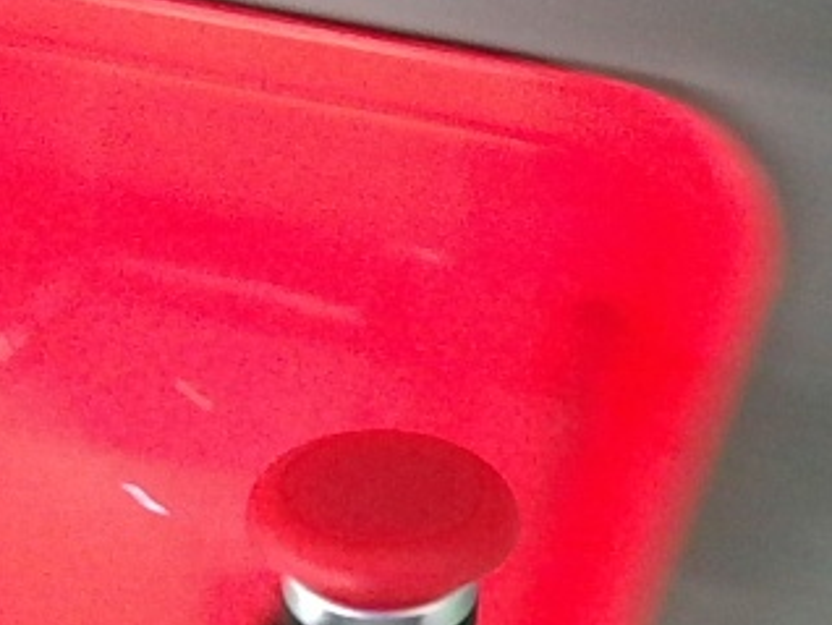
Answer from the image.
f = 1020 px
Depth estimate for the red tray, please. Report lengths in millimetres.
~269 millimeters
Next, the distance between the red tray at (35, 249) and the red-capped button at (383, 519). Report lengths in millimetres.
~170 millimeters
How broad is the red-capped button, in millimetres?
~38 millimeters
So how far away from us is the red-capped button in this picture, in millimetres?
~141 millimeters
